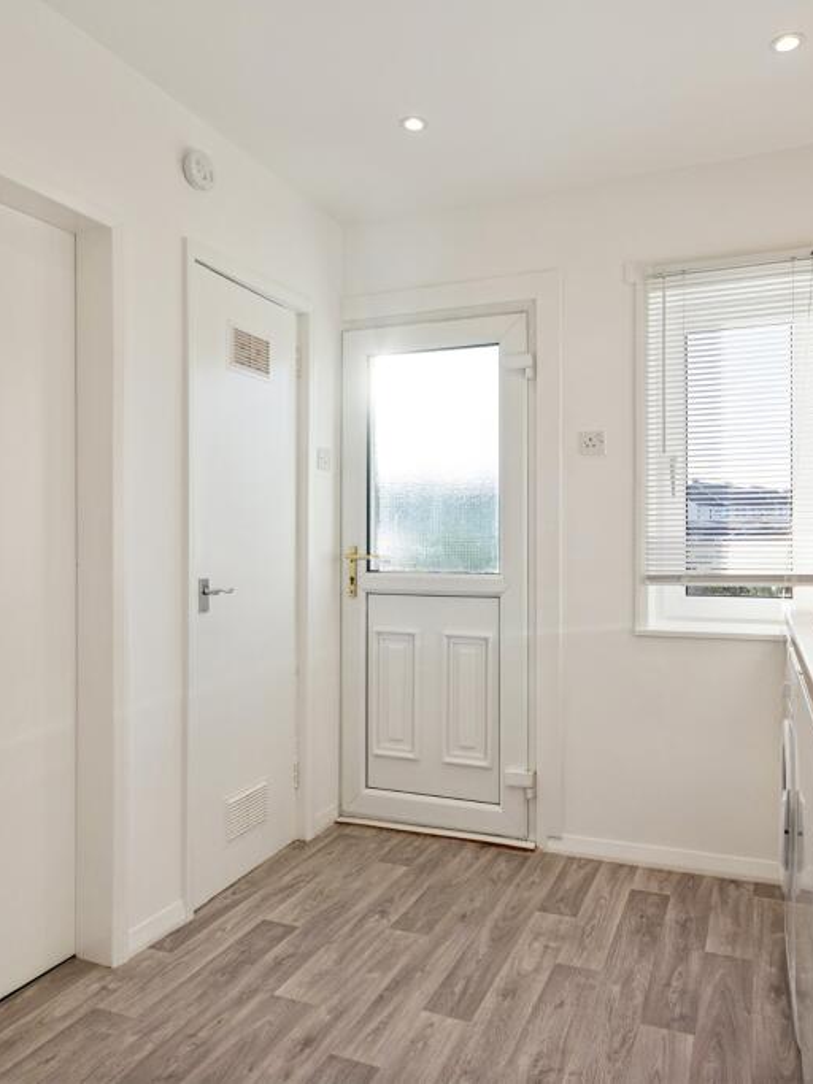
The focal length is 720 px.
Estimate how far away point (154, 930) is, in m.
2.067
